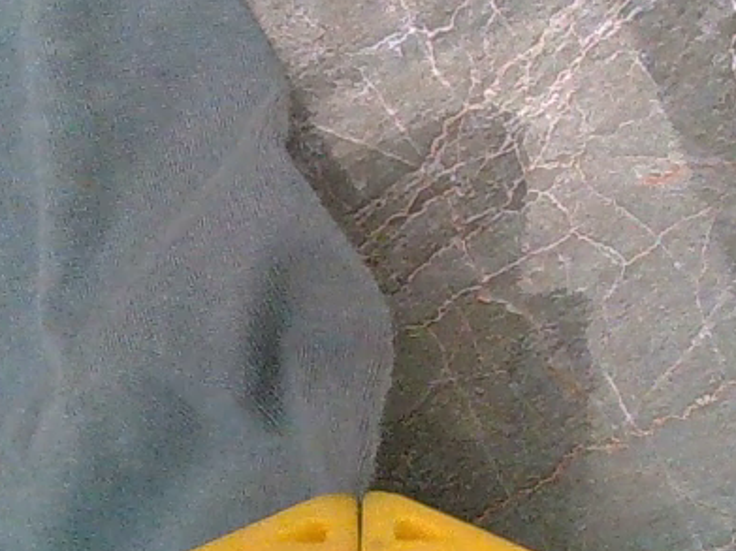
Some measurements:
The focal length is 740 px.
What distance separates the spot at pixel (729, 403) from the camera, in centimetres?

12.8cm

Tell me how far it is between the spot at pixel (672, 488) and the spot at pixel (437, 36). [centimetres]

8.9cm

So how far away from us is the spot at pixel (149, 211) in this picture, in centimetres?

13.0cm

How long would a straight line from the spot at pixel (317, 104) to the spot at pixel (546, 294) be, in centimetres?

5.2cm

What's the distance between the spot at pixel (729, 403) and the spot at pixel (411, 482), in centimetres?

5.7cm

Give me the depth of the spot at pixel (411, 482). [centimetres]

13.6cm

